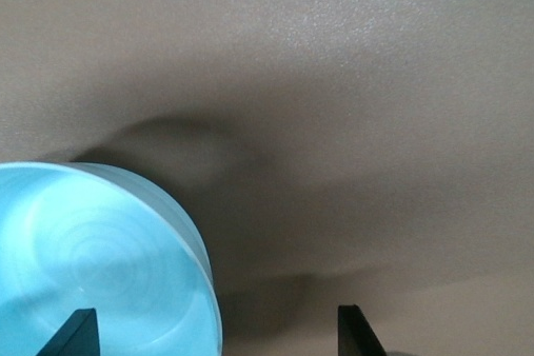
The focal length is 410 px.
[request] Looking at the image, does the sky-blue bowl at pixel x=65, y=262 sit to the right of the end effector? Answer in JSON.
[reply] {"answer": false}
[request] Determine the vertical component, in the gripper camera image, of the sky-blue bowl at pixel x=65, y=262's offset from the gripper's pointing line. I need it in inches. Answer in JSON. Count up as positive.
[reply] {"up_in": 0.6}
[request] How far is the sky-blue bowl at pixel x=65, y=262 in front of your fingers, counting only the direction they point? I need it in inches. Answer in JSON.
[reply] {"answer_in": 0.9}
